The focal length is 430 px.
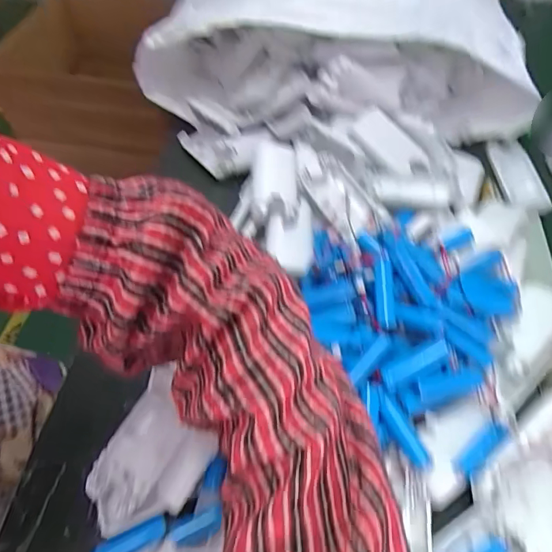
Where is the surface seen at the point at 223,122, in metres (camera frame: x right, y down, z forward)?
(-0.063, -0.183, 0.512)

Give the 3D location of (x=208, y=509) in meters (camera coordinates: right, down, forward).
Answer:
(-0.045, 0.157, 0.290)

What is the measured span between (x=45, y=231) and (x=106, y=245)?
2.5 cm

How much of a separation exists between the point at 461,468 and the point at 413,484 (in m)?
0.038

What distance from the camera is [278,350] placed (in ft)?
0.722

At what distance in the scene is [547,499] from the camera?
0.951 ft

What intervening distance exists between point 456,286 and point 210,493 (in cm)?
23.1

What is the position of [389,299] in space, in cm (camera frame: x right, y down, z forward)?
(8.8, 1.8, 33.3)

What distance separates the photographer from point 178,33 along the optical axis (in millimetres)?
499

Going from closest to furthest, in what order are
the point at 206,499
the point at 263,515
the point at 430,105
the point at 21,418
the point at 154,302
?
1. the point at 263,515
2. the point at 154,302
3. the point at 206,499
4. the point at 21,418
5. the point at 430,105

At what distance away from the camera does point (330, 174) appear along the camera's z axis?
16.70 inches

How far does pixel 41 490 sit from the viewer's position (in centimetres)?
32.5

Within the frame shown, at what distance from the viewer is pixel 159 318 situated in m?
0.207

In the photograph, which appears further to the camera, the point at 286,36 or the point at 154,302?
the point at 286,36

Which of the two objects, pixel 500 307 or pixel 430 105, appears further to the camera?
pixel 430 105

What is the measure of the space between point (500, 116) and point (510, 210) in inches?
5.34

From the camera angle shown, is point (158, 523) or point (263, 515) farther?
point (158, 523)

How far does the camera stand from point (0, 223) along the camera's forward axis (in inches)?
7.04

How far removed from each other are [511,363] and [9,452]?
435mm

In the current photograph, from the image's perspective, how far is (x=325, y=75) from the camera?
458 millimetres

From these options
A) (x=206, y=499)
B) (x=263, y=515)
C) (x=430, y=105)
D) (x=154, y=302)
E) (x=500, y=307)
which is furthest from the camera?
(x=430, y=105)

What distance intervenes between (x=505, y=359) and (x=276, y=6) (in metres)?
0.590

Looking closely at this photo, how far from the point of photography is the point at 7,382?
41.5 centimetres
